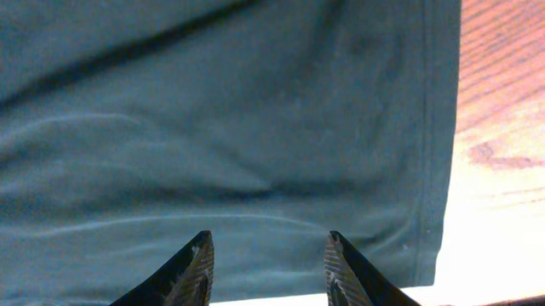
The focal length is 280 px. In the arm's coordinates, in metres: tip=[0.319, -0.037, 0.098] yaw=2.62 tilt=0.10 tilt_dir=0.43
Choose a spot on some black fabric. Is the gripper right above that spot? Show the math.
Black fabric: pixel (243, 119)
Going straight down, the gripper lands at: (279, 125)
Gap right in the image ≈ -0.025 m
Gap up in the image ≈ 0.004 m
Image right, in the arm's axes = (cos(yaw), sin(yaw)) = (cos(2.62), sin(2.62)) = (-0.867, 0.498)
Image up, in the arm's axes = (-sin(yaw), cos(yaw)) = (-0.498, -0.867)
Move = gap right × image right + gap up × image up = -0.025 × (-0.867, 0.498) + 0.004 × (-0.498, -0.867) = (0.020, -0.016) m
Goal = tip + move = (0.319, -0.037) + (0.020, -0.016) = (0.339, -0.053) m
Length of the move = √(0.020² + (-0.016)²) = 0.026 m
Lined up (within 0.02 m)? 0.026 ≥ 0.02, so no
